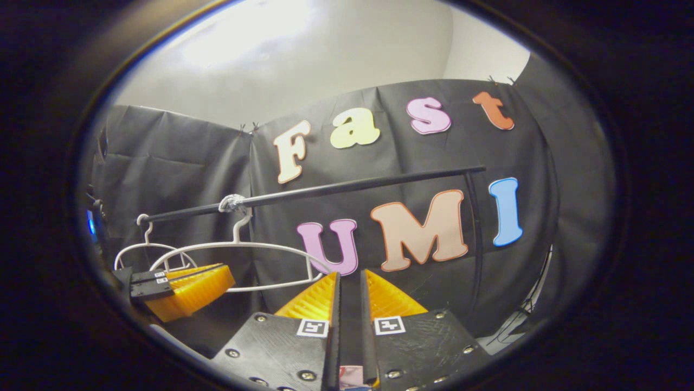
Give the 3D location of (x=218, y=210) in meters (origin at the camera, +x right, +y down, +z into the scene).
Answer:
(-0.236, 0.023, 0.247)

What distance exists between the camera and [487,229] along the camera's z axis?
492 mm

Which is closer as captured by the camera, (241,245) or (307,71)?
(241,245)

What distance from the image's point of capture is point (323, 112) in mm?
859

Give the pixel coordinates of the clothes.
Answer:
[351,375]

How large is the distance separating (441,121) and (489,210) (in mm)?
493

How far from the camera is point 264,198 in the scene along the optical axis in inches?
10.10

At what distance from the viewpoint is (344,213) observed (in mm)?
682

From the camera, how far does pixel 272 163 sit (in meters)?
0.878

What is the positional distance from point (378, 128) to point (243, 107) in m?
1.123

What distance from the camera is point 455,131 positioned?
610 mm

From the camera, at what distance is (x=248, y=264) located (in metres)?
0.719

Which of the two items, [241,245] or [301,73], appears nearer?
[241,245]

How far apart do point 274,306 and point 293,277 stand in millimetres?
251

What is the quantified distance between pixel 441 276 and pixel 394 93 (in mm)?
1014

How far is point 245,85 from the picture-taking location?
840mm

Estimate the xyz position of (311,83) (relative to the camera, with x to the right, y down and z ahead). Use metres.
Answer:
(-0.257, -0.903, 0.913)

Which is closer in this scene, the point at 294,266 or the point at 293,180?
the point at 294,266
